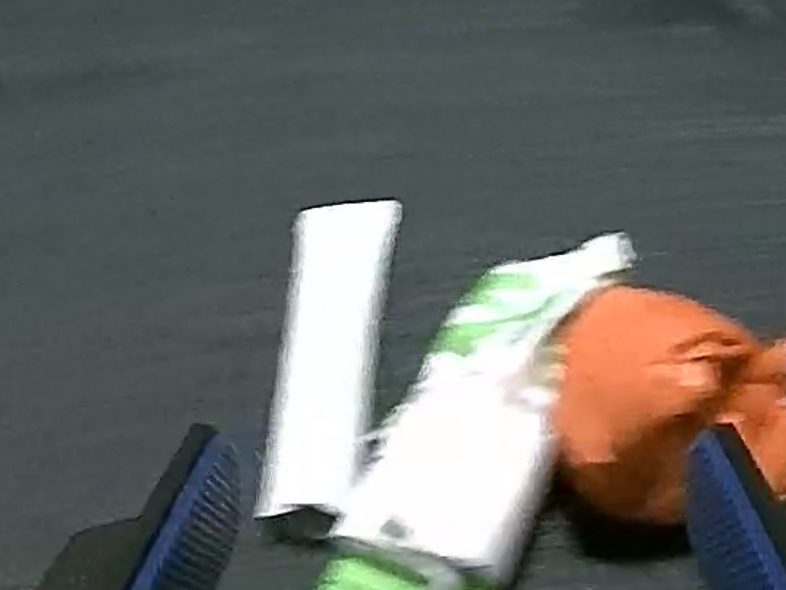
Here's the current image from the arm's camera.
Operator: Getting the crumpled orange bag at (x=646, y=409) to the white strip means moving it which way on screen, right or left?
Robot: left
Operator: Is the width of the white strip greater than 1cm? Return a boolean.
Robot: true
